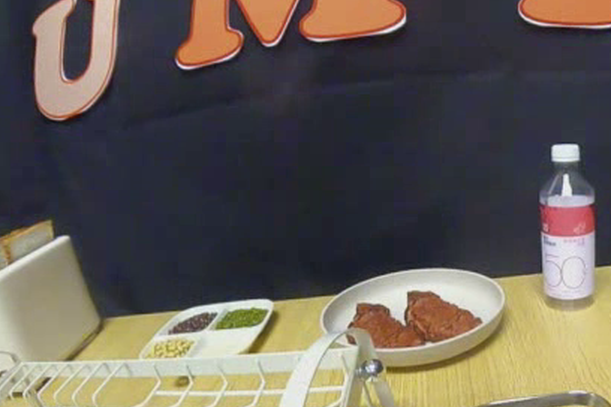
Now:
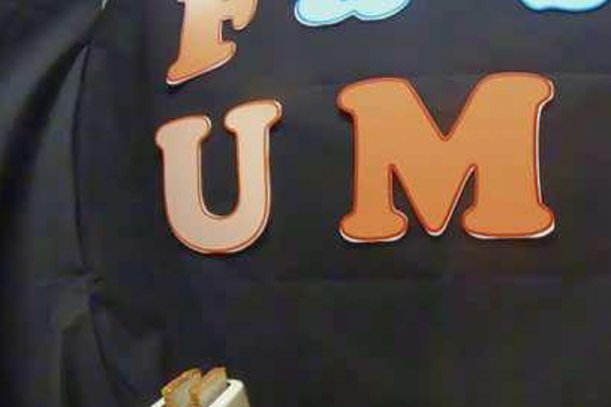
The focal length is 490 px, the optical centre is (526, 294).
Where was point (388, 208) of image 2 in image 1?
[223, 28]
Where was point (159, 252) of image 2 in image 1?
[35, 140]
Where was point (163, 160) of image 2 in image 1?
[36, 46]
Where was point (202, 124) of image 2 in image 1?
[69, 3]
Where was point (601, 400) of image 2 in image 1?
[481, 229]
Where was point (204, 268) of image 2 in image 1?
[63, 136]
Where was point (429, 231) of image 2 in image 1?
[264, 43]
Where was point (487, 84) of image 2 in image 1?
out of view
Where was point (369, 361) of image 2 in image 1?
[207, 206]
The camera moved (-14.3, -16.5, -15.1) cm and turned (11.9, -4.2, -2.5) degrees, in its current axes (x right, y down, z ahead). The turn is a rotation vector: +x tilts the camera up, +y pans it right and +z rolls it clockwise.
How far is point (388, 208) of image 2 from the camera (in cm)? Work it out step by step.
In image 1: (223, 28)
Lens distortion: too large to triangulate
Depth ~ 74.1 cm
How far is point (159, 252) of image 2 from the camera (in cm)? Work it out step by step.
In image 1: (35, 140)
Lens distortion: too large to triangulate
Depth ~ 71.9 cm
